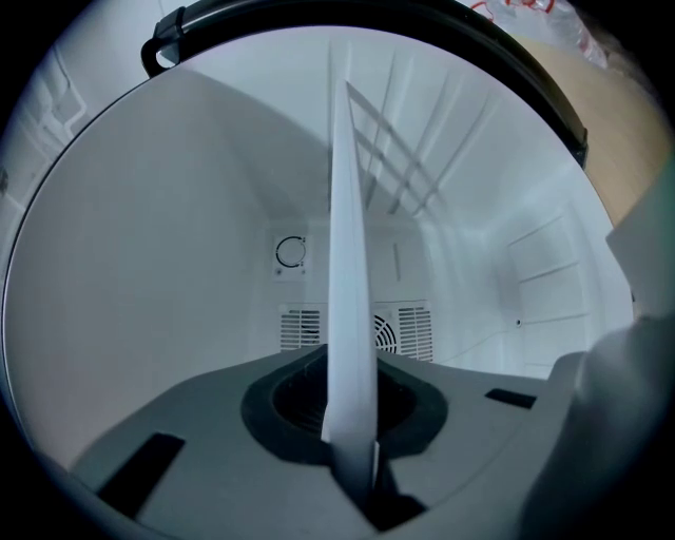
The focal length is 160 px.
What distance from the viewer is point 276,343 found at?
0.594 ft

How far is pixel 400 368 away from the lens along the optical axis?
0.068 m

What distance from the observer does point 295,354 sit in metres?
0.083

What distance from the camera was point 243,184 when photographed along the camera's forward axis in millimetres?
149

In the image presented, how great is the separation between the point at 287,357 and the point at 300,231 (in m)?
0.172

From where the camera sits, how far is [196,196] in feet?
0.370

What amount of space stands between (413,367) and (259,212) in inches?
8.51

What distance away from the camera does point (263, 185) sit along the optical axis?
15.5 centimetres

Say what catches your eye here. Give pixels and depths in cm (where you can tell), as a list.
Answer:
- shelf (348, 263): 7.4 cm
- back-wall vent (407, 326)

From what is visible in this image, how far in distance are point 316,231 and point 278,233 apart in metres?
0.054

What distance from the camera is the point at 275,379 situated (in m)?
0.057

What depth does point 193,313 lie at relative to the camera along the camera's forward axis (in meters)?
0.112

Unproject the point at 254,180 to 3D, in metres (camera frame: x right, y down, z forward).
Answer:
(-0.092, -0.094, 0.150)

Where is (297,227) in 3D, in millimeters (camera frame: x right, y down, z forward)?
(-58, -56, 218)
